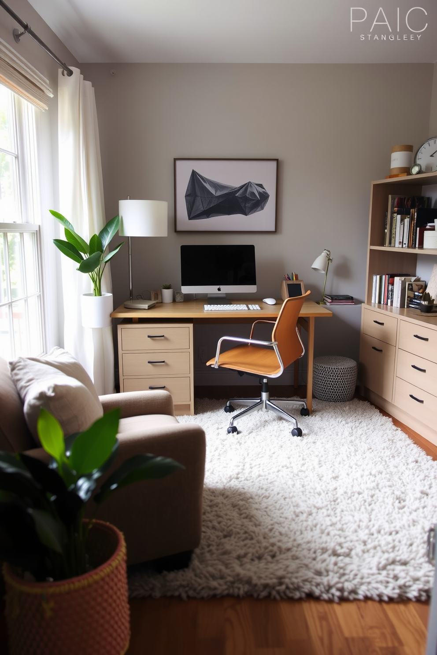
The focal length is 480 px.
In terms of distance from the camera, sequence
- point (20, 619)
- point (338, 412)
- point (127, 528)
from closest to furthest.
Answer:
point (20, 619) → point (127, 528) → point (338, 412)

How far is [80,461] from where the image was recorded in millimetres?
1214

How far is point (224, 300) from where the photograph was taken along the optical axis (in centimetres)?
366

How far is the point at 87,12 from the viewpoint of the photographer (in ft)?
9.32

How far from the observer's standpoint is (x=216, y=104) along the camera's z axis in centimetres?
368

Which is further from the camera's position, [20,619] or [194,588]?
[194,588]

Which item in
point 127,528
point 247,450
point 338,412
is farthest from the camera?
point 338,412

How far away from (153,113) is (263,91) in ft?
2.82

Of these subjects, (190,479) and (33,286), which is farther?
(33,286)

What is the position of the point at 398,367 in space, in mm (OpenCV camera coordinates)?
(1211, 271, 3232)

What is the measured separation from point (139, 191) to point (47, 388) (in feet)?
8.54

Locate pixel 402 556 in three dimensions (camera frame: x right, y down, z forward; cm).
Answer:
(70, 87, 183)

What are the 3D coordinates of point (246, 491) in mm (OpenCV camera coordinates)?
(135, 792, 2324)

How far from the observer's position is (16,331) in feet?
8.97

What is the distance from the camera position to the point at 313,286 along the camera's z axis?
12.9ft

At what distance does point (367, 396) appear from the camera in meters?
3.74

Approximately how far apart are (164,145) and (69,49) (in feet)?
2.94

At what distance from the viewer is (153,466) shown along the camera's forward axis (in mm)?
1220

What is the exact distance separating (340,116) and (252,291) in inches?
60.4

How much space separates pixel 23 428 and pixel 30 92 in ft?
6.50

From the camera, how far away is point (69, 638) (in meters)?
1.17

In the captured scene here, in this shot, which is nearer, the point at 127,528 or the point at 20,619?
the point at 20,619

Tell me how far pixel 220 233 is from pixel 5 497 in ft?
9.78
